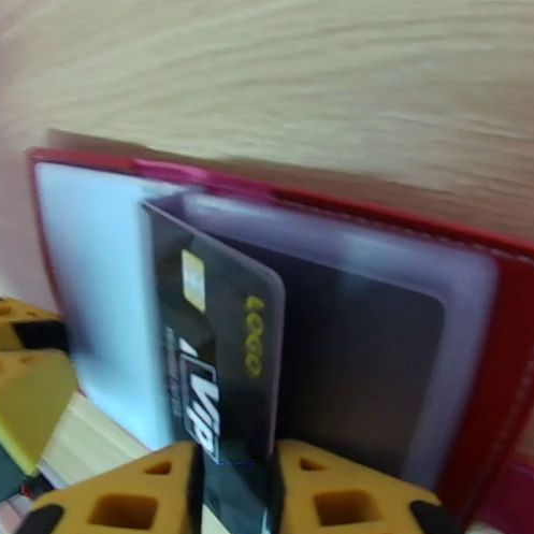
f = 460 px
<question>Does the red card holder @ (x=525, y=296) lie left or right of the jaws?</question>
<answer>The answer is right.</answer>
